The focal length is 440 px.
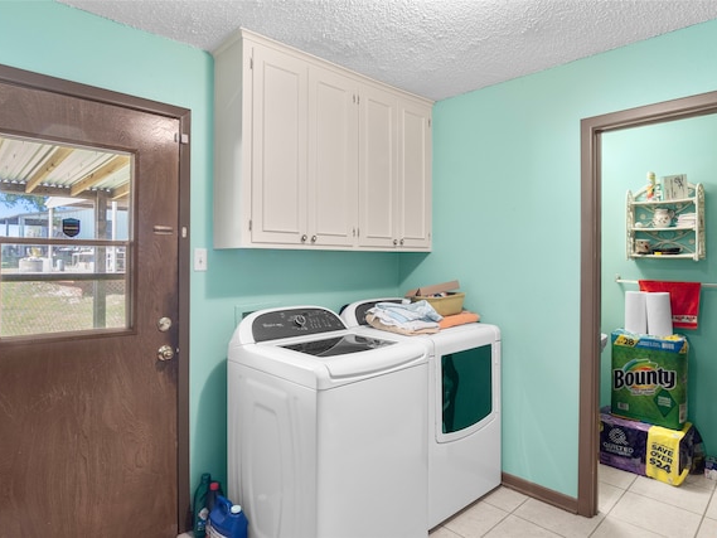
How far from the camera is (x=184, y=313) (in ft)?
6.96

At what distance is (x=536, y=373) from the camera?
2.56 metres

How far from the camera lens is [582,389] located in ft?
7.80

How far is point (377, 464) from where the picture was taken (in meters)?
1.84

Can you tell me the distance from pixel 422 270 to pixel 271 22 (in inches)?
70.8

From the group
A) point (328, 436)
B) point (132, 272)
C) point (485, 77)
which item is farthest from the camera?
point (485, 77)

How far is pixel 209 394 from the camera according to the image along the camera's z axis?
7.35 ft

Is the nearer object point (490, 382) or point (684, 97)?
point (684, 97)

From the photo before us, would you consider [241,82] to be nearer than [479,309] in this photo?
Yes

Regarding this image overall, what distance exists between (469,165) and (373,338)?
131 centimetres

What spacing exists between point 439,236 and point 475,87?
3.09ft

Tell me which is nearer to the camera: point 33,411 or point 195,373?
point 33,411

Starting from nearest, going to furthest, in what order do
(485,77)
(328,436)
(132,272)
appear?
(328,436)
(132,272)
(485,77)

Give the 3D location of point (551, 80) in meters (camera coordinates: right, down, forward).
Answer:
(1.05, -1.03, 2.46)

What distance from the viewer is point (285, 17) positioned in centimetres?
190

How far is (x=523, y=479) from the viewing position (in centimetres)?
260

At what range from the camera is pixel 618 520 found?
2.34 meters

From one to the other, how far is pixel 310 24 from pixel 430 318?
1.58 metres

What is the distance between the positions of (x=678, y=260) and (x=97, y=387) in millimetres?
3587

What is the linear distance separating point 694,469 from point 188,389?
3.16m

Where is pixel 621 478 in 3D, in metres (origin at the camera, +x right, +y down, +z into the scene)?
(1.66, 1.32, 2.85)

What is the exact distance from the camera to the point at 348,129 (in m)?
2.46

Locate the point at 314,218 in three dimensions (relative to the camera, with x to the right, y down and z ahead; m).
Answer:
(-0.23, -0.26, 2.32)
